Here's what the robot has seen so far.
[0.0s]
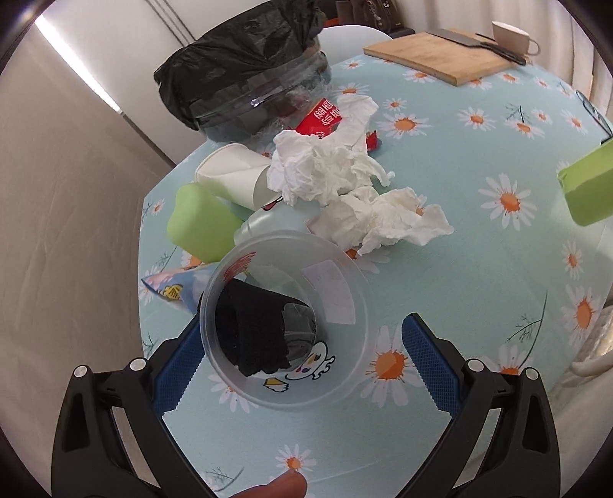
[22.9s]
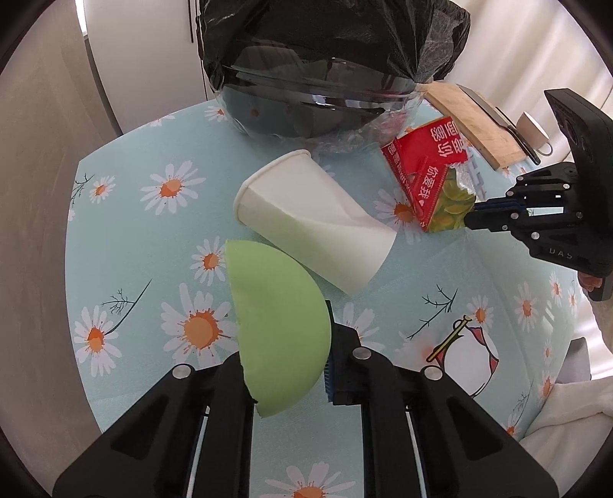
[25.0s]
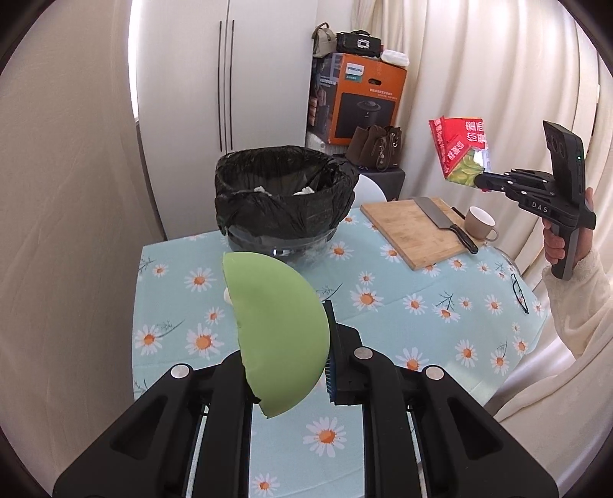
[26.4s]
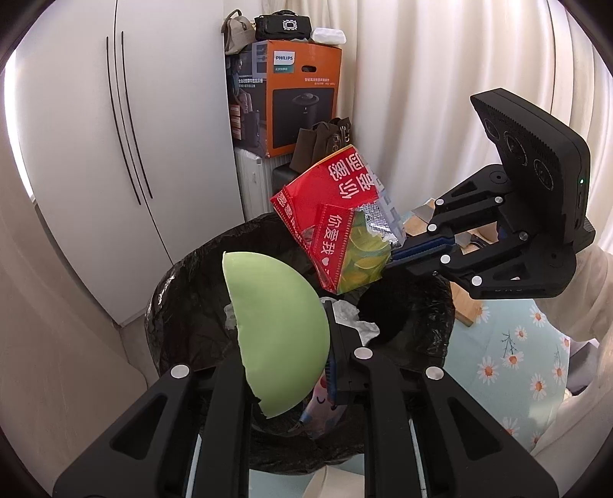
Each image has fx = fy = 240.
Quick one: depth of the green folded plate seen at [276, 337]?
3 inches, roughly.
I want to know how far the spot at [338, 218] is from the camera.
That's 7 inches.
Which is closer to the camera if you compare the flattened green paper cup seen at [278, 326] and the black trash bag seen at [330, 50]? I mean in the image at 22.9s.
The flattened green paper cup is closer to the camera.
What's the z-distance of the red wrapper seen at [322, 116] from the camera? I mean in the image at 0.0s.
The camera is 11 inches from the red wrapper seen at [322, 116].
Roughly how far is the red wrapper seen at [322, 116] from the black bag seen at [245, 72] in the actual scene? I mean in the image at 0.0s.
Approximately 4 inches.
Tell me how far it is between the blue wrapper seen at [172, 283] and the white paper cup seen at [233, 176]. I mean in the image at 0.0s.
Close to 5 inches.
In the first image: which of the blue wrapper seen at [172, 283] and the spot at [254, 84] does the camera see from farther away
Looks like the spot at [254, 84].
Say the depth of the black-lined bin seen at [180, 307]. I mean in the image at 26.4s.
It's roughly 8 inches from the lens.
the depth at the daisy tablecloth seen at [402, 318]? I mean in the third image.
Roughly 16 inches.
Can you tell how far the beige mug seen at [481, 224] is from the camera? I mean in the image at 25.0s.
Somewhere near 22 inches.
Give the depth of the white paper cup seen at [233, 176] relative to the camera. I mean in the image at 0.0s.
Maybe 9 inches.
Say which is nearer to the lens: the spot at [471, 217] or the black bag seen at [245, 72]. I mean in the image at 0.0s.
The spot at [471, 217] is closer.
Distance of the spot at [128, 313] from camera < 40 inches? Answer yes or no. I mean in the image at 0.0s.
yes
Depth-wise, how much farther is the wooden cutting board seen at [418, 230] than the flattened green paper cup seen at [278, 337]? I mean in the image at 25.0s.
20 inches more distance.
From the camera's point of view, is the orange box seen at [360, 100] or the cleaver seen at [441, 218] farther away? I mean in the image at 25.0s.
I'd go with the orange box.
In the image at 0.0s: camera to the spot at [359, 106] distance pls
I'd estimate 8 inches.
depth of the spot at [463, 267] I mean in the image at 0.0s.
Close to 6 inches.
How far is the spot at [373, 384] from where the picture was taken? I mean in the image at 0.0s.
Its depth is about 6 inches.
